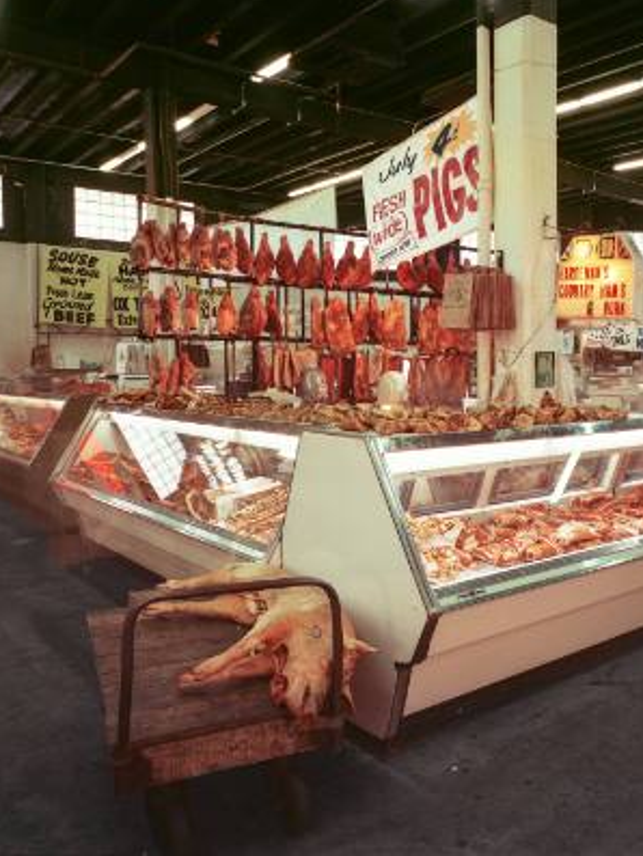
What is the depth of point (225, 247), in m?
7.078
